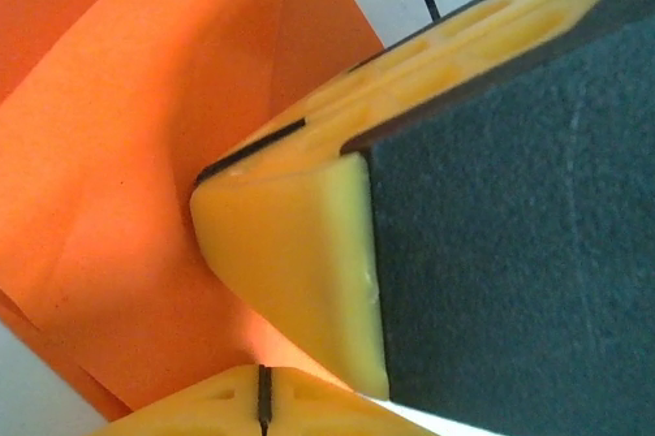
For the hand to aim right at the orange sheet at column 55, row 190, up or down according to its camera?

up

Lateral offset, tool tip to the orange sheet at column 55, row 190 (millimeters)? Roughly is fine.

32mm left

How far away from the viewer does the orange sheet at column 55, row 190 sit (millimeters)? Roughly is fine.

79mm

